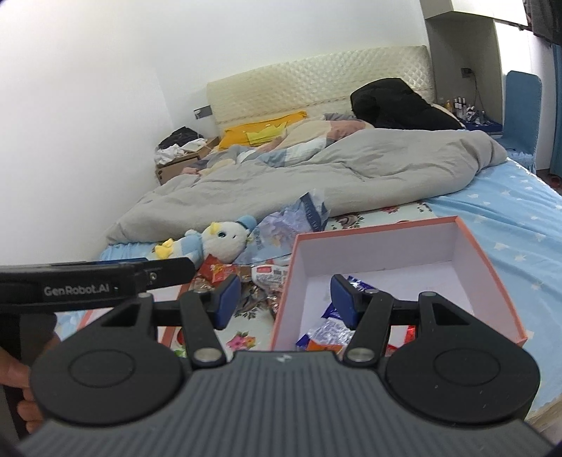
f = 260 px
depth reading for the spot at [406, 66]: 1.61 metres
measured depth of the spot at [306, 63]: 1.74 metres
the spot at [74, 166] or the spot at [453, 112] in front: the spot at [74, 166]
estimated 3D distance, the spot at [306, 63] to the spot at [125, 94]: 1.40 metres
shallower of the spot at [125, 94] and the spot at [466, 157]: the spot at [466, 157]
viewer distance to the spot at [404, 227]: 0.47 metres
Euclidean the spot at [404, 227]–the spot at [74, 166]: 1.60 metres
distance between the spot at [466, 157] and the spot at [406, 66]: 1.38 metres
